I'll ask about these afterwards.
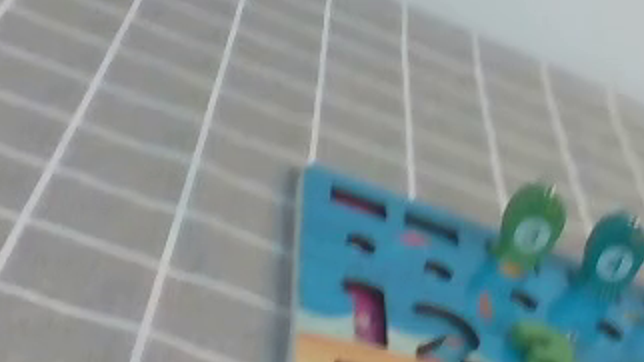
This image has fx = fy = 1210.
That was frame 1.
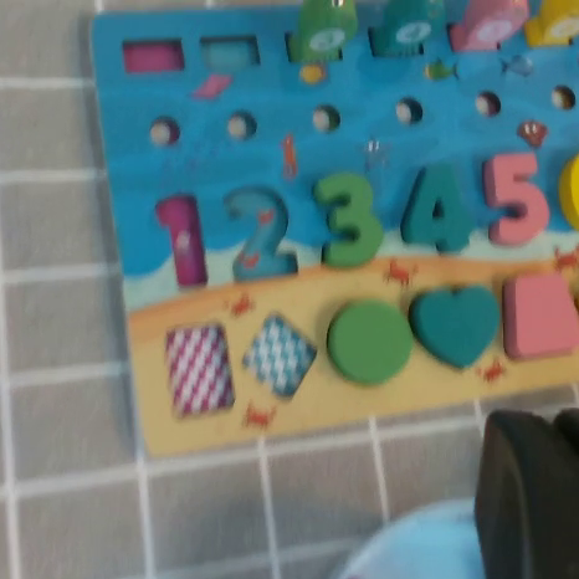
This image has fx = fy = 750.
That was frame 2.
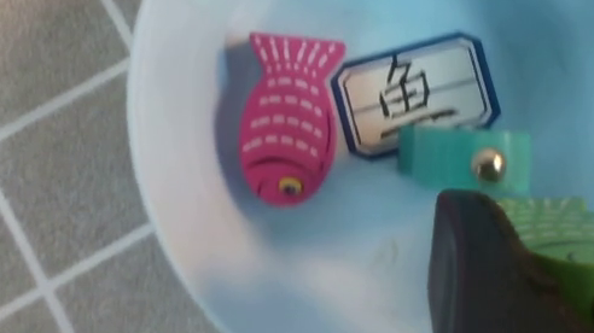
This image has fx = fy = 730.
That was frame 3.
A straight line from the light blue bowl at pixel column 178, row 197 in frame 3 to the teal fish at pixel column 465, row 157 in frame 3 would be 6.2 cm long.
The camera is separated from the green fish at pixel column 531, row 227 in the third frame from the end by 50.0 cm.
